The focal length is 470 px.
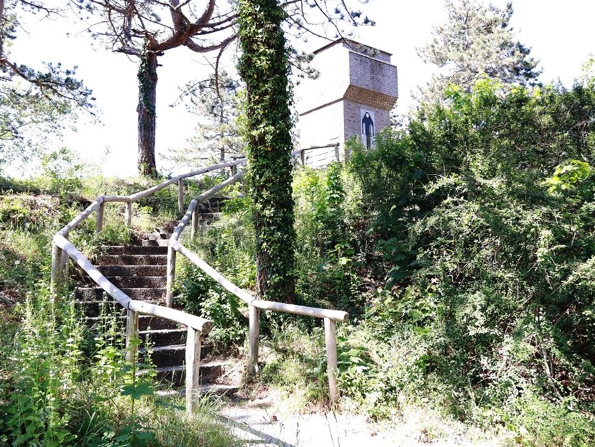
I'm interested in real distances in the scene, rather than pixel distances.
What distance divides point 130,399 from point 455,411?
3.15m

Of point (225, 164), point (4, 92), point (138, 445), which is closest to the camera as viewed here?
point (138, 445)

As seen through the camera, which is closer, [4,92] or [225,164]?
[225,164]

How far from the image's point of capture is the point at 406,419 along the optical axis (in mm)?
4676

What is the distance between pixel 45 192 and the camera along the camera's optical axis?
1007 cm

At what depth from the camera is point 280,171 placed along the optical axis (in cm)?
664

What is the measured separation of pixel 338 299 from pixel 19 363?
4.74 m

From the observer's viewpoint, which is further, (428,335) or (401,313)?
(401,313)

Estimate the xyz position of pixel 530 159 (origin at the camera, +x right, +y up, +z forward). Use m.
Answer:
(3.36, 0.92, 6.88)

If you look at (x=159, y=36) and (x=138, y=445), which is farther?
(x=159, y=36)

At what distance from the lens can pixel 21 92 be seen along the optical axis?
16344 millimetres

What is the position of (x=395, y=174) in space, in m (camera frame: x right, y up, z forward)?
(1.65, 0.83, 8.02)

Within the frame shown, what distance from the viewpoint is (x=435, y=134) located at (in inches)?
304

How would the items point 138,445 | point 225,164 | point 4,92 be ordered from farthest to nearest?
point 4,92
point 225,164
point 138,445

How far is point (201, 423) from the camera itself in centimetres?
373

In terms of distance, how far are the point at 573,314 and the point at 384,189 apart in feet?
11.5

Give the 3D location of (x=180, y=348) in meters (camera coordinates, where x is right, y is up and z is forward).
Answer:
(-1.48, -1.58, 5.94)

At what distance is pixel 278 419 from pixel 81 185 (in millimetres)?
8949

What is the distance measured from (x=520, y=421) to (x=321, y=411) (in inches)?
74.6

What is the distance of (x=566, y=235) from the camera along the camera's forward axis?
5.69 meters

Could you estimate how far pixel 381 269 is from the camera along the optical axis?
785 cm

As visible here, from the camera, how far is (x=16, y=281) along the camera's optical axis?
21.0 feet

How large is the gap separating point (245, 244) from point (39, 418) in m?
5.51
